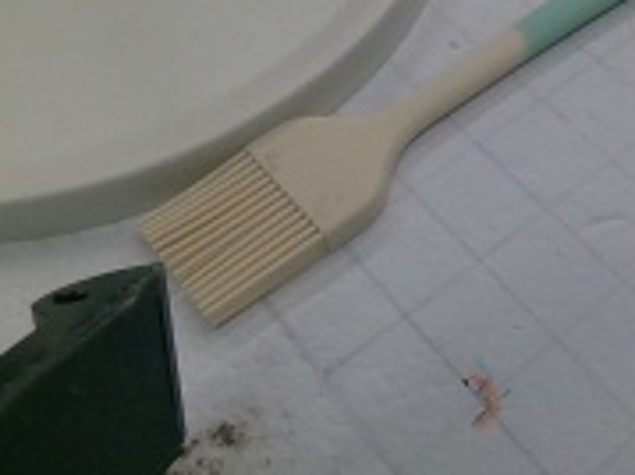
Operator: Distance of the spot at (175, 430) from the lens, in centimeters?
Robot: 9.9
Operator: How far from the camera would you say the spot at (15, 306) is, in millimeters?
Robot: 175
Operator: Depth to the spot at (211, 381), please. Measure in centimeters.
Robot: 15.6
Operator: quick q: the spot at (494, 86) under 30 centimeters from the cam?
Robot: Yes
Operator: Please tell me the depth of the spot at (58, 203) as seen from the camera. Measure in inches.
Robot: 6.9
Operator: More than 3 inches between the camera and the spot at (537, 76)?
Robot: Yes
